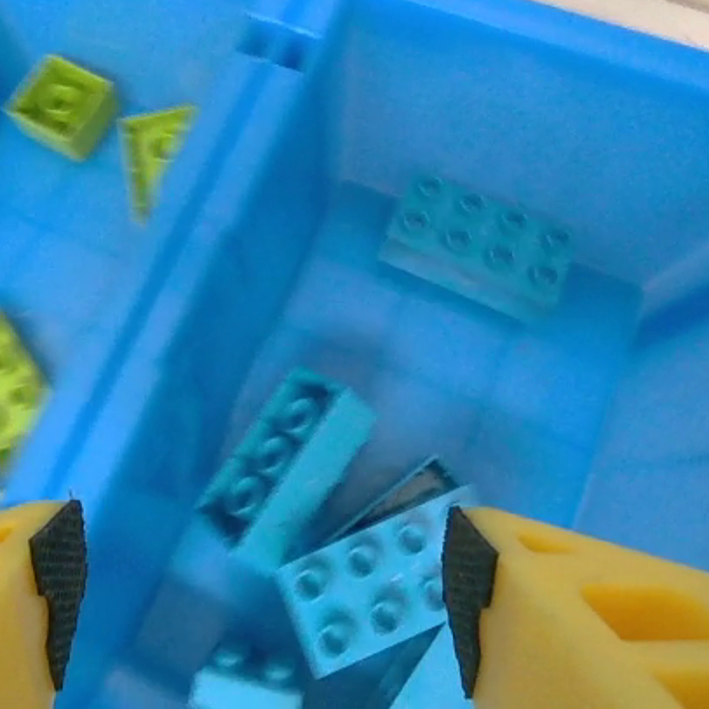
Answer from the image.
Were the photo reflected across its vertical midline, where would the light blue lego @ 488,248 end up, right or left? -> left
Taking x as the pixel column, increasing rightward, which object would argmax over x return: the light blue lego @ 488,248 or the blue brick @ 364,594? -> the light blue lego
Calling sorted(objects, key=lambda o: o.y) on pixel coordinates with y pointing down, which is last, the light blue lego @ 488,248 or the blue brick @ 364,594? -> the blue brick
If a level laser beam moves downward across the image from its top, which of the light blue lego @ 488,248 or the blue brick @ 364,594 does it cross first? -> the light blue lego
